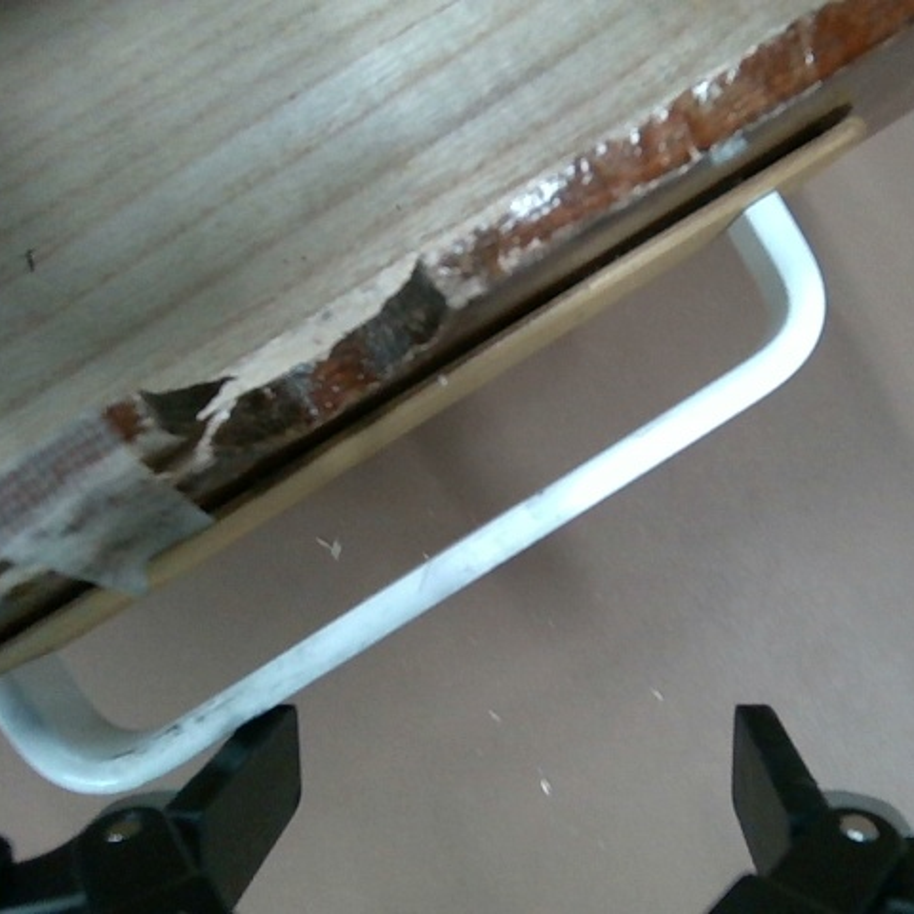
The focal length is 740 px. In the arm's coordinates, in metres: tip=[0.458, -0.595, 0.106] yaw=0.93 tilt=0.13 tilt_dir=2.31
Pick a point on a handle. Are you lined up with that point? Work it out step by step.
Handle: at (522, 536)
Spot straight below the gripper: (530, 638)
Offset right in the image ~ 0.003 m
Offset up in the image ~ 0.047 m
Image right, in the arm's axes = (cos(yaw), sin(yaw)) = (cos(0.93), sin(0.93)) = (0.598, 0.802)
Image up, in the arm's axes = (-sin(yaw), cos(yaw)) = (-0.802, 0.598)
Move = offset right * image right + offset up * image up = 0.003 * (0.598, 0.802) + 0.047 * (-0.802, 0.598) = (-0.036, 0.031) m
Goal = tip + move = (0.458, -0.595) + (-0.036, 0.031) = (0.422, -0.564) m
Distance to move = sqrt((-0.036)**2 + 0.031**2) = 0.048 m
Lined up (within 0.02 m)? 0.048 >= 0.02, so no
